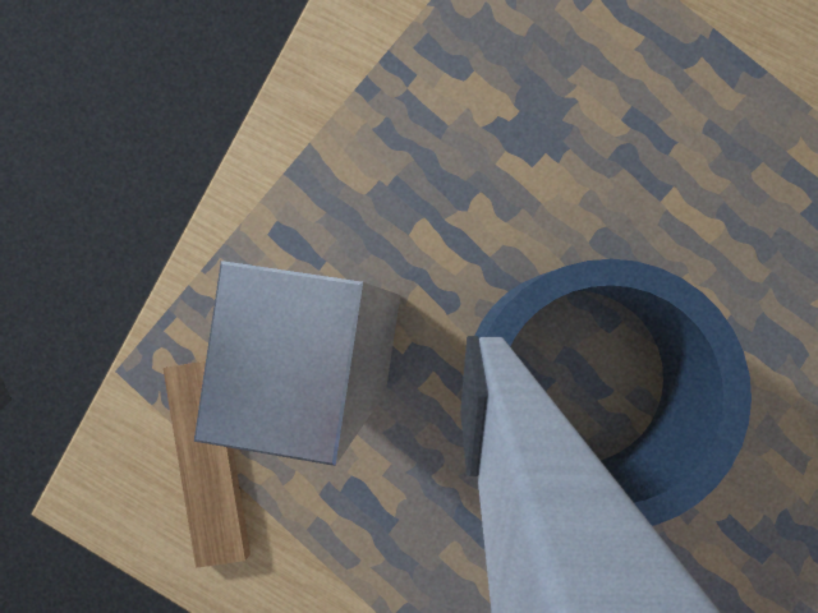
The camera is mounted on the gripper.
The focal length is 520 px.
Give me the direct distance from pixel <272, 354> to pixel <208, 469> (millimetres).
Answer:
136 millimeters
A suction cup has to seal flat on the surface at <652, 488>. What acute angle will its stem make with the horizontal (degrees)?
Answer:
0 deg
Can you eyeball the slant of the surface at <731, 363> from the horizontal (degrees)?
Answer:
0 deg
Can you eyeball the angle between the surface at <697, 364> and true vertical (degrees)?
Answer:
0 deg
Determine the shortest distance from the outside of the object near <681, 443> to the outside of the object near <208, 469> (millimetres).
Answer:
110 millimeters
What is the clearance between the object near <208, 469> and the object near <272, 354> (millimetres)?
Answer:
41 millimeters
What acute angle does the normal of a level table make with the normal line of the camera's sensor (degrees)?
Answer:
4 deg
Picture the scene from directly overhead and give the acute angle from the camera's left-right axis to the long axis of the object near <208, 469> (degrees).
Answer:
80 deg
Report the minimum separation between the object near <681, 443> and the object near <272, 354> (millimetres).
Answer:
34 millimeters
